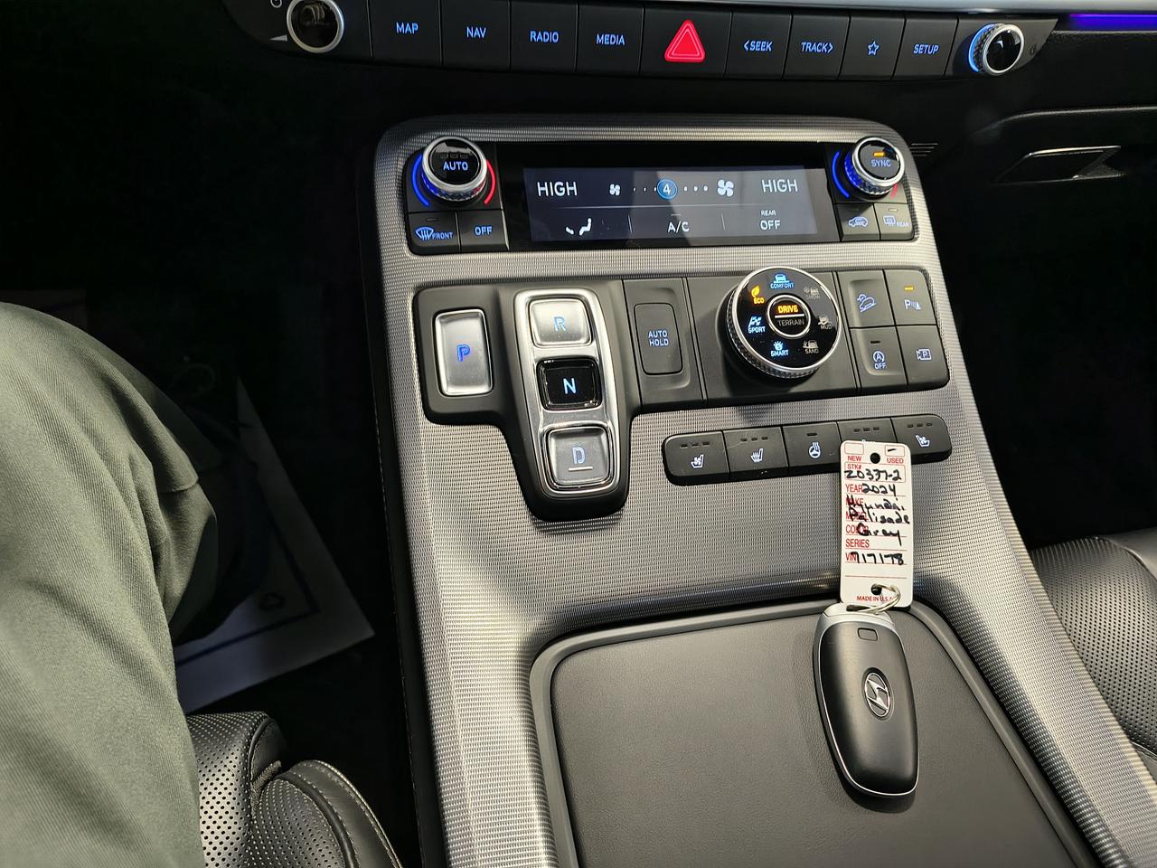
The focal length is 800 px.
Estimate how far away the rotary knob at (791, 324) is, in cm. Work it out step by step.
Edges: (726, 323), (842, 323)
Actual size ≈ 5.4 cm
Size in pixels = 842 − 726 = 116 px
Depth = focal length × actual size ÷ size in pixels = 800 × 5.4 ÷ 116 = 37.2 cm
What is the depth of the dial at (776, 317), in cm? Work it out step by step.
Edges: (726, 323), (842, 323)
Actual size ≈ 5.4 cm
Size in pixels = 842 − 726 = 116 px
Depth = focal length × actual size ÷ size in pixels = 800 × 5.4 ÷ 116 = 37.2 cm
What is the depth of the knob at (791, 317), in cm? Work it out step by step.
Edges: (726, 323), (842, 323)
Actual size ≈ 5.4 cm
Size in pixels = 842 − 726 = 116 px
Depth = focal length × actual size ÷ size in pixels = 800 × 5.4 ÷ 116 = 37.2 cm
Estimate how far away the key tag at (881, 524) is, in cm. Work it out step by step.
Edges: (877, 442), (877, 608)
Actual size ≈ 7.7 cm
Size in pixels = 608 − 442 = 166 px
Depth = focal length × actual size ÷ size in pixels = 800 × 7.7 ÷ 166 = 37.1 cm
